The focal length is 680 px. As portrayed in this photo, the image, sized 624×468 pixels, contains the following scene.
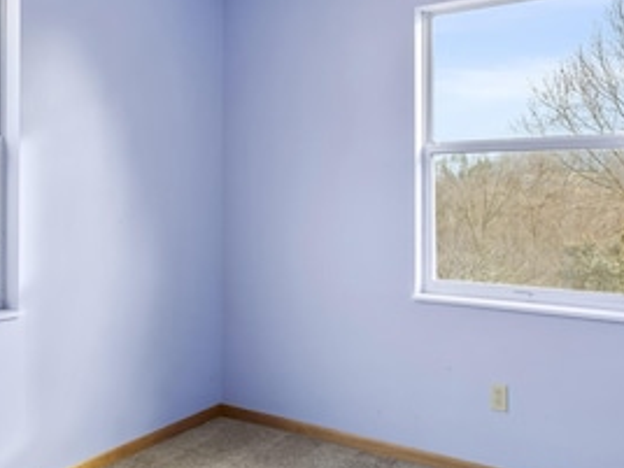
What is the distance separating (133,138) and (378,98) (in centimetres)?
120

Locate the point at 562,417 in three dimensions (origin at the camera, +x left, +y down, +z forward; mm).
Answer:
(-1006, 738, 2826)

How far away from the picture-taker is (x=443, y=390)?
3.11m

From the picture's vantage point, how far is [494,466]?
118 inches

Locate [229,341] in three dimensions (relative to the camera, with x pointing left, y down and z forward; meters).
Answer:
(0.47, 0.59, 3.82)

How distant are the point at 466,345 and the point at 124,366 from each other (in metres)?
1.59

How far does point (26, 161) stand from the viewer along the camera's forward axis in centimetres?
270

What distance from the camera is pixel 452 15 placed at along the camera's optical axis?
10.2 ft

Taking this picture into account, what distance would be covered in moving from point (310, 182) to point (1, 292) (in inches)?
60.8

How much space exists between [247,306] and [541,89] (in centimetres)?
187

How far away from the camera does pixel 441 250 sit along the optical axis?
321cm

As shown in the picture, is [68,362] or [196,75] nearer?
[68,362]

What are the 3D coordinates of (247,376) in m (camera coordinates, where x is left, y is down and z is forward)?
(0.36, 0.77, 3.74)

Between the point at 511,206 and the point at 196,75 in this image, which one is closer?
the point at 511,206

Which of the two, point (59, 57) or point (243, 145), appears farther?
point (243, 145)

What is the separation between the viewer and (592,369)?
108 inches

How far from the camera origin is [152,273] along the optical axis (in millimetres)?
3372

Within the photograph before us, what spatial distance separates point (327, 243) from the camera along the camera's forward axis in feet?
11.3

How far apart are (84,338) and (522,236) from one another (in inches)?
78.2

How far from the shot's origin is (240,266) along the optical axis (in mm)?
3751

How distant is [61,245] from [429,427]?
1.84m
